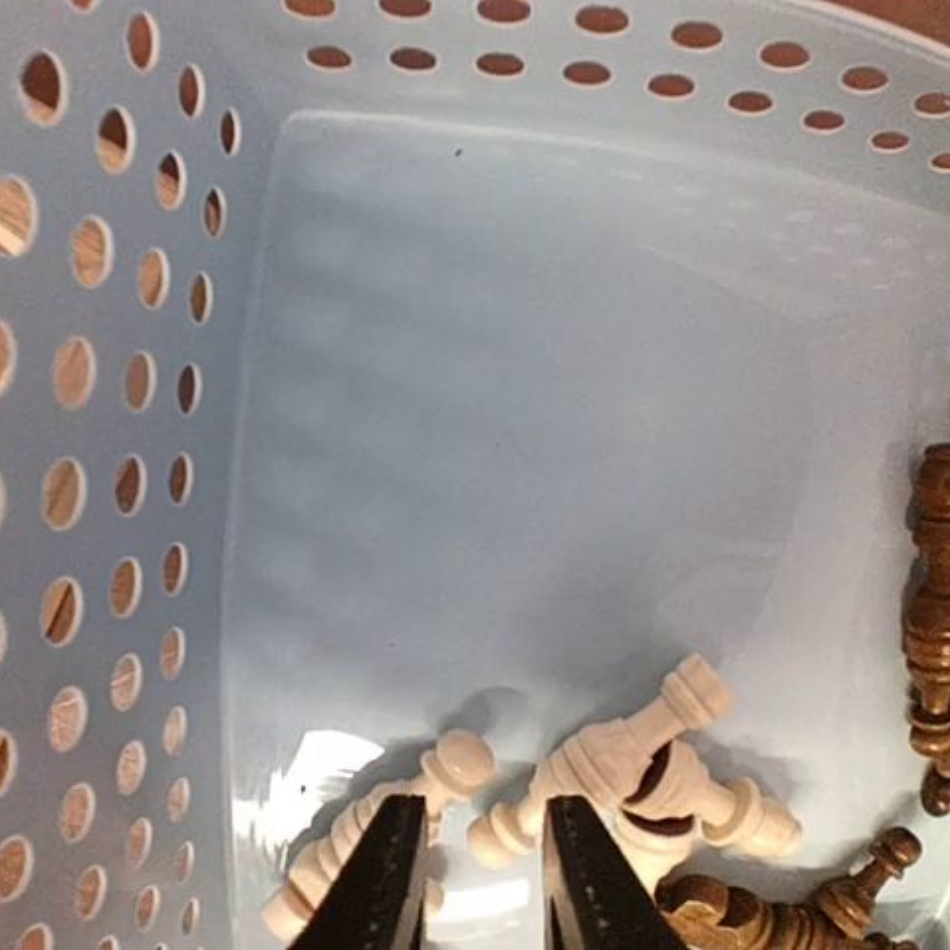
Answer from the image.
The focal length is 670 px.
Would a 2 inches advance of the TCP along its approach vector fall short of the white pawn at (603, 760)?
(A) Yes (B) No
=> B
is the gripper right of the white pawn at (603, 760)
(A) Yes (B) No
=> B
